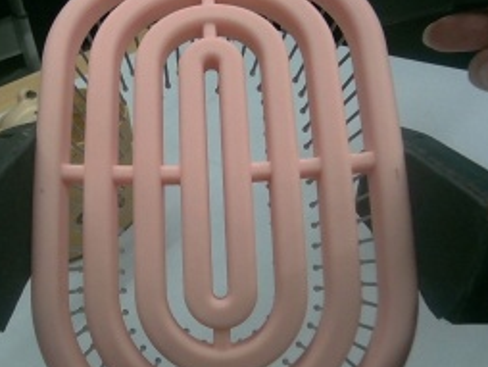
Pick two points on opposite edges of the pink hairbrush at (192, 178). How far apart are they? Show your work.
Physical span ≈ 6.8 cm
Endpoints: (37, 178), (404, 178)
Apparent span = 404 − 37 = 367 px
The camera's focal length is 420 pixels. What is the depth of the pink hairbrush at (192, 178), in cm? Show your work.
Distance = focal length × physical span ÷ apparent span = 420 × 6.8 ÷ 367 = 7.8 cm
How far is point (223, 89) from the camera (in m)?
0.08
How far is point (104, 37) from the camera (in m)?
0.09
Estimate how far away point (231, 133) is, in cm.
8.0
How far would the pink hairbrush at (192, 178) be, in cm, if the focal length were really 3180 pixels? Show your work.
Distance = focal length × physical span ÷ apparent span = 3180 × 6.8 ÷ 367 = 58.9 cm
